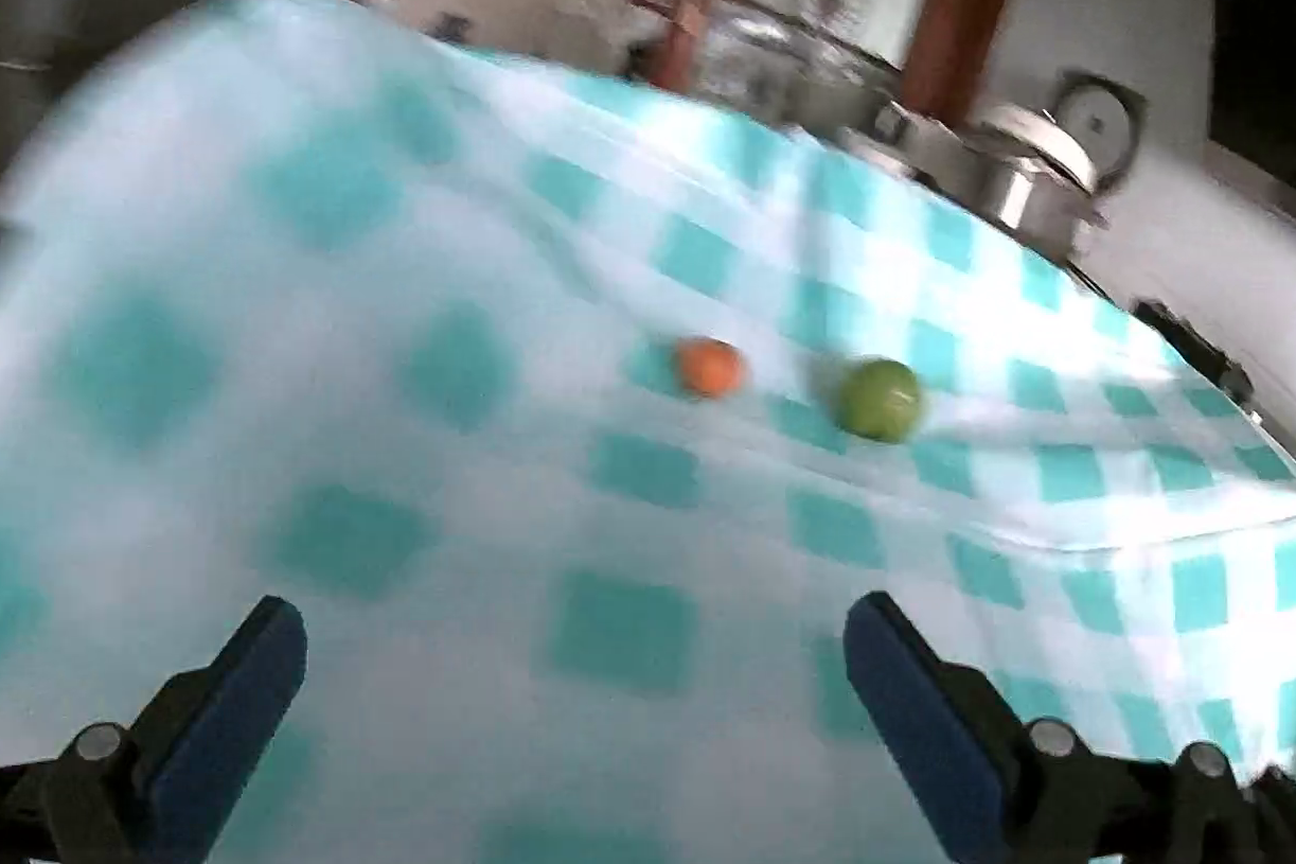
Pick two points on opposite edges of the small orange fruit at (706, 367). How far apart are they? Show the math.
True size ≈ 4.6 cm
Edges: (676, 367), (744, 367)
Size in the image = 744 − 676 = 68 px
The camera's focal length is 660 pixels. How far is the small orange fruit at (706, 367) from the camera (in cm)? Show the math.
Depth = focal length × true size / size in the image = 660 × 4.6 / 68 = 44.6 cm
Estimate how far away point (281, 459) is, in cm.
25.6
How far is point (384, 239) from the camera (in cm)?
27.9
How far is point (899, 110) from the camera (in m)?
1.278
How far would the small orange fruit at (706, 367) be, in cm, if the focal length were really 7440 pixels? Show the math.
Depth = focal length × true size / size in the image = 7440 × 4.6 / 68 = 503.3 cm
